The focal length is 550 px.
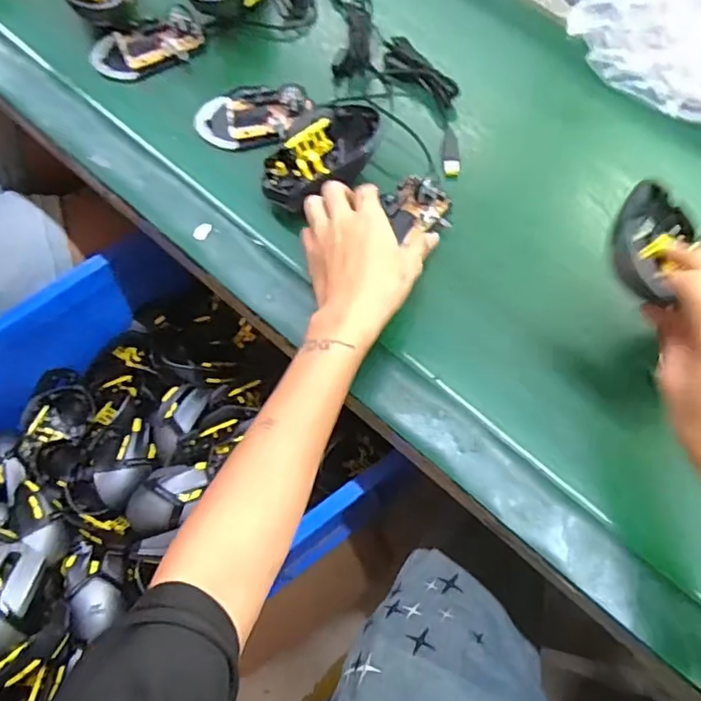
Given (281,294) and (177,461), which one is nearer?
(281,294)

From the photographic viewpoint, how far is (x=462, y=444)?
0.427 meters

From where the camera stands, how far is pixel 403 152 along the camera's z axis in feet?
1.809

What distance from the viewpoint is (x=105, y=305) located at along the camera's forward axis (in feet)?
2.540

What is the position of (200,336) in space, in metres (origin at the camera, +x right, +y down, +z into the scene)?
(-0.199, -0.010, 0.786)

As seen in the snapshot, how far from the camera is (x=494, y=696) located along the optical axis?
431 mm

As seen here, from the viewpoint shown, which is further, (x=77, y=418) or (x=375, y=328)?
(x=77, y=418)

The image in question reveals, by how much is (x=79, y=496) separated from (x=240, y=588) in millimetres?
431

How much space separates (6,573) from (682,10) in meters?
0.888

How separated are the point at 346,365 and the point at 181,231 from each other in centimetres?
23.2

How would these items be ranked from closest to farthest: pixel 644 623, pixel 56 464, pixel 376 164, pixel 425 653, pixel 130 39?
1. pixel 644 623
2. pixel 425 653
3. pixel 376 164
4. pixel 130 39
5. pixel 56 464

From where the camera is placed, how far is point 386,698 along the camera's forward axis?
16.61 inches

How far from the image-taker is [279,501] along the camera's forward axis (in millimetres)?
364

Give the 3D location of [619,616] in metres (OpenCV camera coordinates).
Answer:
(0.199, 0.197, 0.363)

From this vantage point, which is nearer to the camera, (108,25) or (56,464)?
(108,25)

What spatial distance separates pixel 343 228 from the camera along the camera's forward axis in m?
0.453

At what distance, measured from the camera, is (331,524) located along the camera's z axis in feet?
2.328

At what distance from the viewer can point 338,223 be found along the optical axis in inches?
18.01

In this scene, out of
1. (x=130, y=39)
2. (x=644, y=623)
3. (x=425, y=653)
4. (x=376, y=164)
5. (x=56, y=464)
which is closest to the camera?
(x=644, y=623)

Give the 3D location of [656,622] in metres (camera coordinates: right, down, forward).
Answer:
(0.226, 0.200, 0.359)

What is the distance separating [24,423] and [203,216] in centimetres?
41.7

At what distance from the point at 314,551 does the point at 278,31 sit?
0.593 m

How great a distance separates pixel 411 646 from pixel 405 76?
0.544 metres
